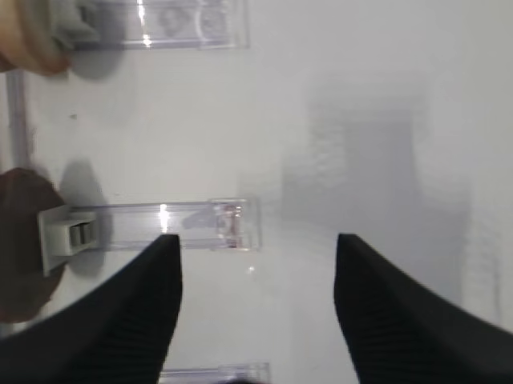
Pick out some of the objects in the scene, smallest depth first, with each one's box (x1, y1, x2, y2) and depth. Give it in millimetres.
1. beige round object: [0, 0, 70, 75]; 211 mm
2. beige round object: [0, 53, 15, 73]; 221 mm
3. white plastic clip: [50, 0, 100, 49]; 245 mm
4. white plastic clip: [38, 206, 99, 276]; 250 mm
5. clear plastic strip: [74, 0, 248, 50]; 280 mm
6. clear plastic strip: [73, 198, 260, 250]; 289 mm

